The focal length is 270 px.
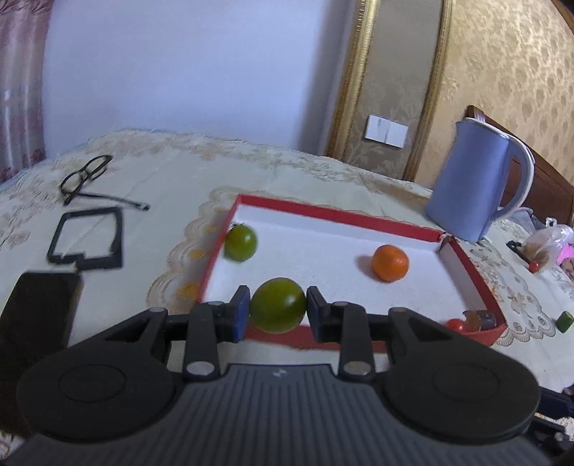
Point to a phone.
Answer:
(40,312)

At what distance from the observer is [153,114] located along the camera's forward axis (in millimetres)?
847

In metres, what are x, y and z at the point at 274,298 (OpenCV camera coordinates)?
(-0.002, 0.037, 0.135)

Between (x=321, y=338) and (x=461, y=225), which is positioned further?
(x=461, y=225)

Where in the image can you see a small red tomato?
[456, 324]

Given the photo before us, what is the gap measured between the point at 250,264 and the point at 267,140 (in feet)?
2.559

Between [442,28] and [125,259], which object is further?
[442,28]

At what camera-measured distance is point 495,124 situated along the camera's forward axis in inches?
35.86

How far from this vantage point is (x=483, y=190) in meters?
0.394

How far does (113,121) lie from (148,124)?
0.156m

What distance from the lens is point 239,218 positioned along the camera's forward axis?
335mm

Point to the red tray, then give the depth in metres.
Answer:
(337, 212), 0.342 metres

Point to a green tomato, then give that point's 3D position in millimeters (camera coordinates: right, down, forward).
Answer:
(278,305), at (0, 41, 134)

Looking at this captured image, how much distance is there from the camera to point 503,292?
30.1 centimetres

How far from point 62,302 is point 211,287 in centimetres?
13.9

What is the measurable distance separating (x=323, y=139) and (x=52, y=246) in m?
0.901

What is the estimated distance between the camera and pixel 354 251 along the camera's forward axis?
325 mm

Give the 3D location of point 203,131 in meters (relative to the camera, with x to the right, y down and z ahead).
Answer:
(-0.278, -0.348, 0.913)

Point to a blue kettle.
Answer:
[477,186]

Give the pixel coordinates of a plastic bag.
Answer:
[547,244]

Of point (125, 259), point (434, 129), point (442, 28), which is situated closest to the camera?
point (125, 259)

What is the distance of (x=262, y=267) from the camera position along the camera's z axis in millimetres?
270

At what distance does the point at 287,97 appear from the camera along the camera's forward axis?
2.917 feet
